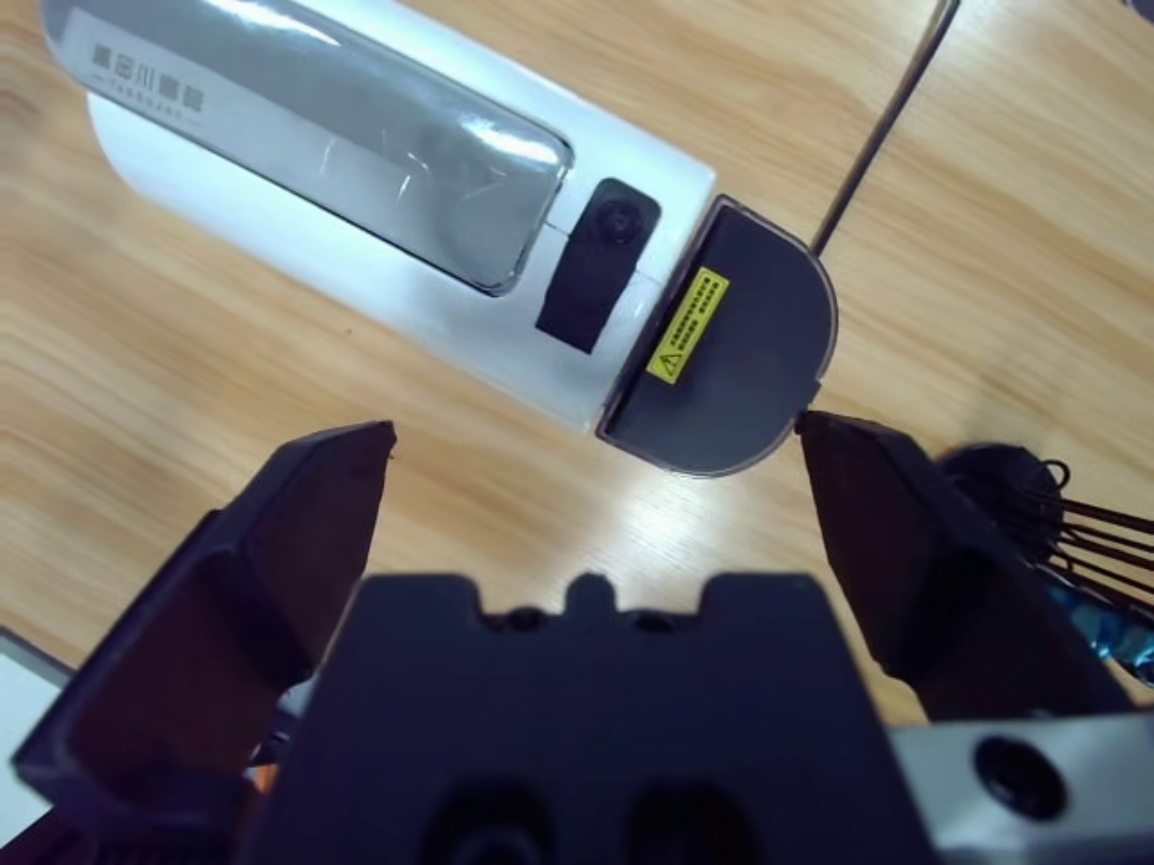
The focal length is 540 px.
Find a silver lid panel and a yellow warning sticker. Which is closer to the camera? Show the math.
Silver lid panel: at (309, 100), depth ≈ 15.4 cm
Yellow warning sticker: at (686, 325), depth ≈ 21.1 cm
Comparison: 15.4 < 21.1
Answer: silver lid panel
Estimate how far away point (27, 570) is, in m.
0.411
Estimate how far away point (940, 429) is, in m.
0.379
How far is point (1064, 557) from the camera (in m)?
0.381
